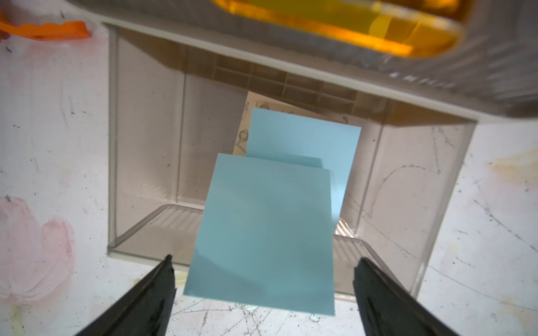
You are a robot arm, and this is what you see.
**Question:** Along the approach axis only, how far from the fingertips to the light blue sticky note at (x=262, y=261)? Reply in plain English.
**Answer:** In the pointing direction, the distance still to close between the jaws and the light blue sticky note at (x=262, y=261) is 0.6 cm.

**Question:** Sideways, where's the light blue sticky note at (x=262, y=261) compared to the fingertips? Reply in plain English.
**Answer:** The horizontal offset in the image from the tool tip to the light blue sticky note at (x=262, y=261) is 0.2 cm to the left.

